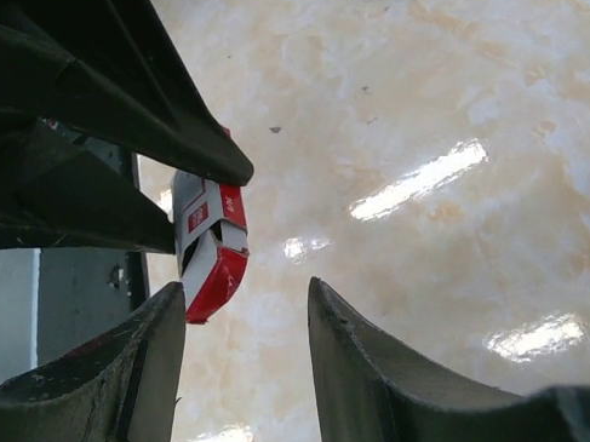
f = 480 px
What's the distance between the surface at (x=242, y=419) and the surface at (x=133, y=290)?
~13.8 centimetres
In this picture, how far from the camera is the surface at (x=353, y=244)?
~26.1 centimetres
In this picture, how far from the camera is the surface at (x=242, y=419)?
~26.5 centimetres
